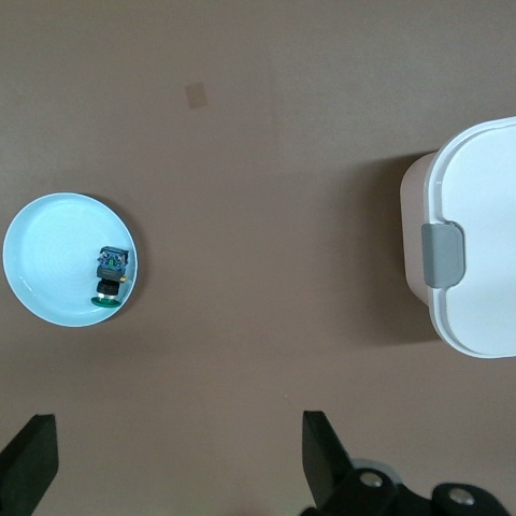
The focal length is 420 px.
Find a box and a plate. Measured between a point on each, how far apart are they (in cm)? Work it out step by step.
Box: pixel (495, 247), depth ≈ 39.8 cm
Plate: pixel (47, 253), depth ≈ 57.7 cm
Offset in the image plane ≈ 49.9 cm
Depth offset = 57.7 - 39.8 = 17.9 cm
Total distance = √(offset in the image plane² + depth offset²) = √(49.9² + 17.9²) = 53.0 cm
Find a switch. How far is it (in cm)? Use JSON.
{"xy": [112, 277], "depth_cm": 55.1}
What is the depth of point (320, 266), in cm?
56.4
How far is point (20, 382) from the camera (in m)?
0.619
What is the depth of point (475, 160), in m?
0.383
